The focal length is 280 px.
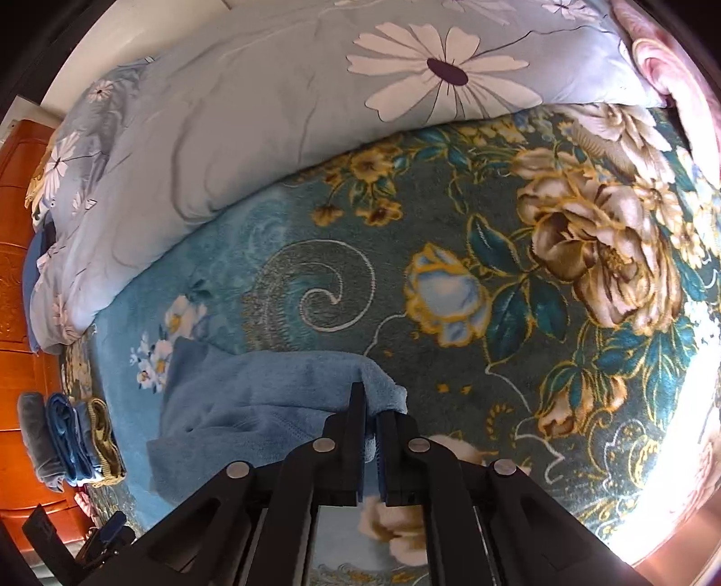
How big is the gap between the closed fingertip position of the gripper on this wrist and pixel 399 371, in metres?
0.103

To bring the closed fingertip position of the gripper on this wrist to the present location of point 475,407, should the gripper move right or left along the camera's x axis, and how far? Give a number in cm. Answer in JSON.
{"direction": "right", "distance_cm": 9.0}

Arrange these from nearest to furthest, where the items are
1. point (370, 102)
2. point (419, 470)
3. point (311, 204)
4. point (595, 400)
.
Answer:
point (419, 470) → point (595, 400) → point (370, 102) → point (311, 204)

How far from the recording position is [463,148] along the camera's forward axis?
228 millimetres

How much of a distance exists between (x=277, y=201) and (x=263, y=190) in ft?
0.098

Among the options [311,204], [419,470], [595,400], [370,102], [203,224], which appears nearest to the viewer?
[419,470]

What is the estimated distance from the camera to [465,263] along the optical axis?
0.221m

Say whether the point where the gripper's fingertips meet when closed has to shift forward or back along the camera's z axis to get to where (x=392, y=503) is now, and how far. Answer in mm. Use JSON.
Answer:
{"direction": "back", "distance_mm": 64}

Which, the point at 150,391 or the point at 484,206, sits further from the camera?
the point at 150,391

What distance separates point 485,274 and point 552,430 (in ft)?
0.499

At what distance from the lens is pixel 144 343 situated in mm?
330

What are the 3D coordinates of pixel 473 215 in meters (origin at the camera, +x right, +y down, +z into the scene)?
(0.097, -0.089, 0.222)

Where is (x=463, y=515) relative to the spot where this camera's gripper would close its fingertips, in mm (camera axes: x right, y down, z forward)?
(21, 9, -81)

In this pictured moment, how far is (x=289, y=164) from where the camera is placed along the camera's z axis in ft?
0.819

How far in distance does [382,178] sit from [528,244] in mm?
151

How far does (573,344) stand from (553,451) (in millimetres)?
98

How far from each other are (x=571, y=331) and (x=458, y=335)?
0.348 ft

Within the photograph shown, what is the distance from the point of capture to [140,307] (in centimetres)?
33.9

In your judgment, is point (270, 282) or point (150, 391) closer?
point (270, 282)

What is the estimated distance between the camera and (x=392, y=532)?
0.680 ft

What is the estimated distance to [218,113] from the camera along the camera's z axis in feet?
0.822

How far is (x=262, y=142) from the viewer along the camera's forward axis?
0.772 ft

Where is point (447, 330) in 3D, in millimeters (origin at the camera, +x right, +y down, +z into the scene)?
(68, 12, 220)

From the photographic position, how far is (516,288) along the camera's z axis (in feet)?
0.680

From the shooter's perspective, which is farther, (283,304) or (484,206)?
(283,304)

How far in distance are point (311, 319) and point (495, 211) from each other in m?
0.197

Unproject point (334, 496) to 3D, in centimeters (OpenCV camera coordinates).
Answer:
(-0.9, 5.1, 6.5)
